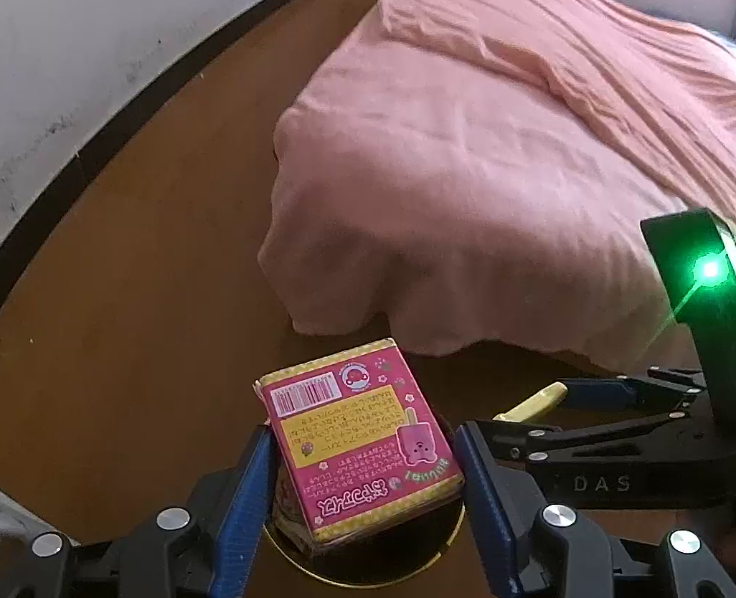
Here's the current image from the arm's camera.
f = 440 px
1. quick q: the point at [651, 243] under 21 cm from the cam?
yes
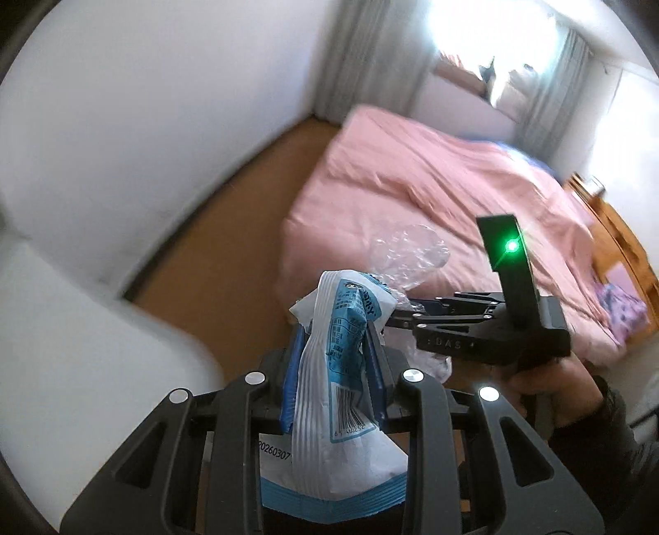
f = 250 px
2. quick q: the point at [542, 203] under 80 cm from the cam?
no
